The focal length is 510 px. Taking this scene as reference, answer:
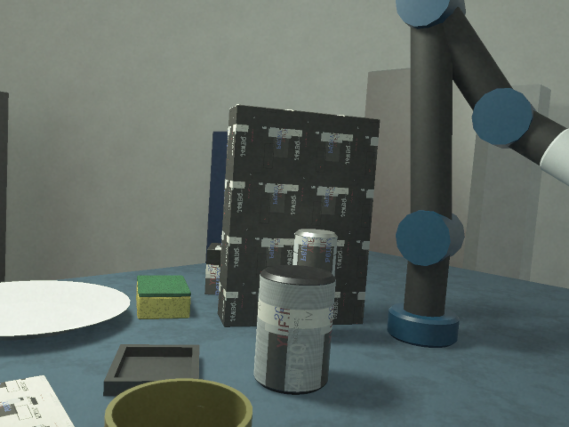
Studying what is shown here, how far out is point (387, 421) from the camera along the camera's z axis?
43.7cm

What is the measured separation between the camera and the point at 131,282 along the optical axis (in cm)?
86.1

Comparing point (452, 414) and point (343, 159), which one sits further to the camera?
point (343, 159)

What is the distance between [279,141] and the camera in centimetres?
65.2

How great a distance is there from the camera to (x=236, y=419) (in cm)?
26.5

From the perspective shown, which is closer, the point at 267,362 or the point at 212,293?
the point at 267,362

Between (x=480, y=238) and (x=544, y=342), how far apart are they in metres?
1.738

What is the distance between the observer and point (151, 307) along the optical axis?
66.8 cm

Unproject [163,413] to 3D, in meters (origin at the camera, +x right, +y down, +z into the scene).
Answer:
(-0.066, 0.108, 0.276)

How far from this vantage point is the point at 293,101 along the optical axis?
2.923 m

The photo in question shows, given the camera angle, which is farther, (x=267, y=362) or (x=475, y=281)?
(x=475, y=281)

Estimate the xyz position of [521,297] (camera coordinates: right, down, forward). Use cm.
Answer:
(44.2, 15.7, 94.7)

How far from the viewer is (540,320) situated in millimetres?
794

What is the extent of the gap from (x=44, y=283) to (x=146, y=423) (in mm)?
545

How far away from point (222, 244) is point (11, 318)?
273mm

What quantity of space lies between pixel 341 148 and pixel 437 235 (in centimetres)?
16.8

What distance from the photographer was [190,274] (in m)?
0.953
